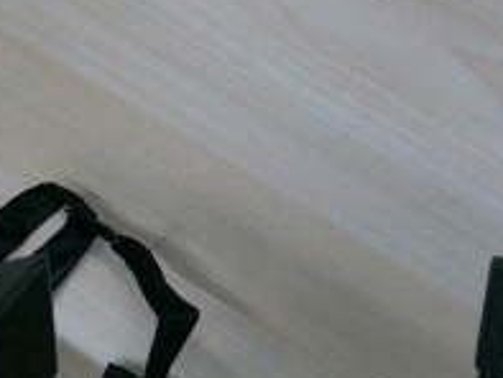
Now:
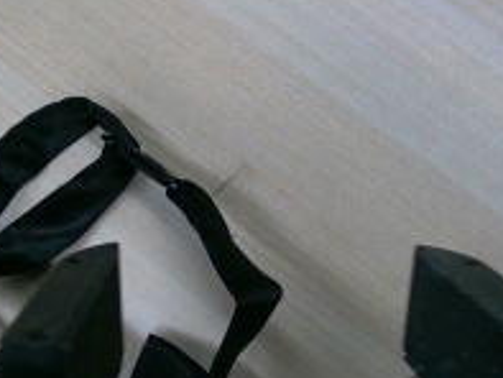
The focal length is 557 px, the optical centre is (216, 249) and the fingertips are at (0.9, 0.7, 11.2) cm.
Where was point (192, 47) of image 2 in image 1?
[136, 141]
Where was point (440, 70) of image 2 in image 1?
[319, 143]
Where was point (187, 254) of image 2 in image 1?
[134, 296]
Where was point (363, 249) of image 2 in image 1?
[272, 282]
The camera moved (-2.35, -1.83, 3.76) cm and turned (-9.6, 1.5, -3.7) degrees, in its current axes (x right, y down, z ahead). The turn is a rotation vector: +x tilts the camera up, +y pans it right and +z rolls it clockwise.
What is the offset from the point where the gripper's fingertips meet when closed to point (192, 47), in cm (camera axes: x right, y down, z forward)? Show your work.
Match in image 1: (136, 141)
Lens distortion: small
Corrected for the turn = (136, 141) rotated by (9.6, -1.5, 3.7) degrees = (127, 33)
Disparity in x = 127 − 192 = -65 px
Pixels from centre = 127 − 216 = -89 px
Depth = (focal length × move right − pixels from centre × move ahead) / disparity = (557 × (-2.35) − (-89) × 3.76) / (-65) = (-1308.95 − (-334.64)) / (-65) = -974.31 / (-65) = 15.0 cm
Right of the camera = (x − centre x) × depth / focal length = (192 − 216) × 15.0 / 557 = -0.6 cm
Down from the camera = (y − centre y) × depth / focal length = (47 − 249) × 15.0 / 557 = -5.4 cm
Offset = (right, down, depth) − fingertips = (-0.6, -5.4, 15.0) − (0.9, 0.7, 11.2) = (-1.5, -6.1, 3.8) cm
Between the fingers? no
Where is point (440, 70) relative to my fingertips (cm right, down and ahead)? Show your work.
Match in image 1: (319, 143)
Lens distortion: small
Corrected for the turn = (319, 143) rotated by (9.6, -1.5, 3.7) degrees = (318, 50)
Disparity in x = 318 − 440 = -122 px
Pixels from centre = 318 − 216 = 102 px
Depth = (focal length × move right − pixels from centre × move ahead) / disparity = (557 × (-2.35) − 102 × 3.76) / (-122) = (-1308.95 − 383.52) / (-122) = -1692.47 / (-122) = 13.9 cm
Right of the camera = (x − centre x) × depth / focal length = (440 − 216) × 13.9 / 557 = 5.6 cm
Down from the camera = (y − centre y) × depth / focal length = (70 − 249) × 13.9 / 557 = -4.5 cm
Offset = (right, down, depth) − fingertips = (5.6, -4.5, 13.9) − (0.9, 0.7, 11.2) = (4.7, -5.2, 2.7) cm
Between the fingers? no
